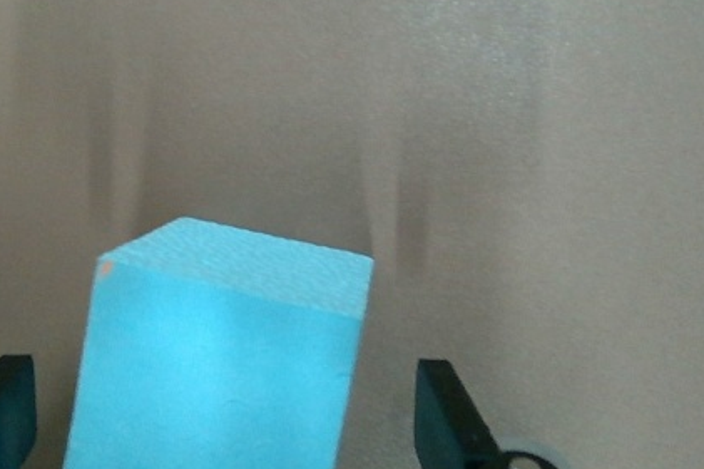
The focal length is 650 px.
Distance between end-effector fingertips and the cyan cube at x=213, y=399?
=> It's 2.9cm.
